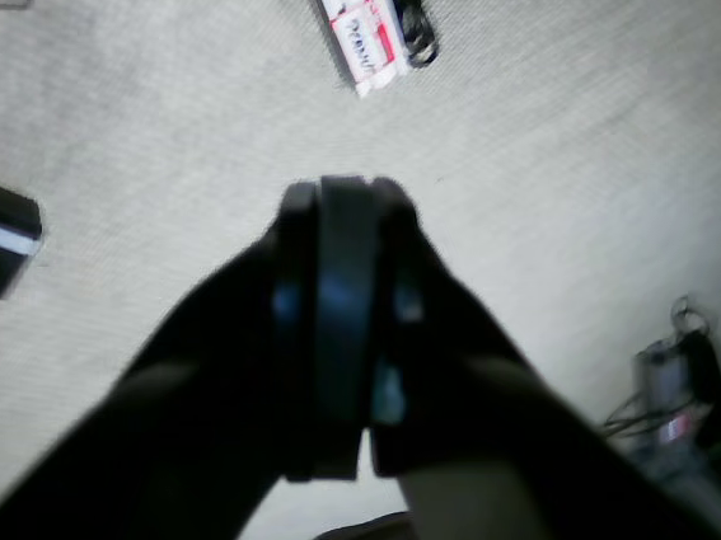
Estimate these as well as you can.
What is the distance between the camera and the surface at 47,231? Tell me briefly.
In this image, the depth of the surface at 47,231 is roughly 40.3cm.

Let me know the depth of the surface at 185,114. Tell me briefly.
The distance between the lens and the surface at 185,114 is 39.5cm.

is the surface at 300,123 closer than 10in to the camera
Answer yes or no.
No.

